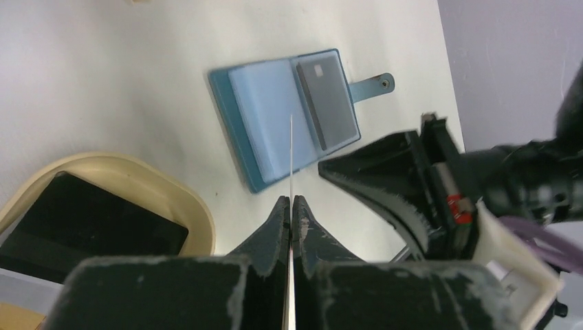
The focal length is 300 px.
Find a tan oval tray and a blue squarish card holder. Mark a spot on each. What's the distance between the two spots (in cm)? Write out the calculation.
Tan oval tray: pixel (114, 171), depth ≈ 18.2 cm
Blue squarish card holder: pixel (296, 86), depth ≈ 27.3 cm
Gap in the image plane ≈ 13.6 cm
Depth gap = 27.3 − 18.2 = 9.1 cm
Straight-line distance = √(gap in the image plane² + depth gap²) = √(13.6² + 9.1²) = 16.4 cm
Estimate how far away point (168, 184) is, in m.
0.180
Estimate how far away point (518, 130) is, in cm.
54.2
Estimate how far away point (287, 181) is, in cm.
27.7
